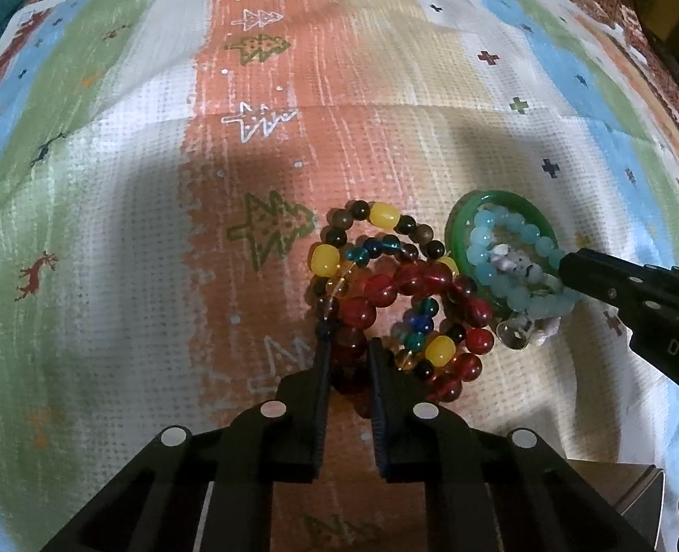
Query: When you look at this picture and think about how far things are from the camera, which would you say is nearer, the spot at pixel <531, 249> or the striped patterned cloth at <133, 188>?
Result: The striped patterned cloth at <133, 188> is in front.
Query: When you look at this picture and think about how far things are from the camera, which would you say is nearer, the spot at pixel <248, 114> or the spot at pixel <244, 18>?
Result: The spot at pixel <248, 114> is in front.
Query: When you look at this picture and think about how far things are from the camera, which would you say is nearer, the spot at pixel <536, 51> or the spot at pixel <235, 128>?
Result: The spot at pixel <235, 128> is in front.
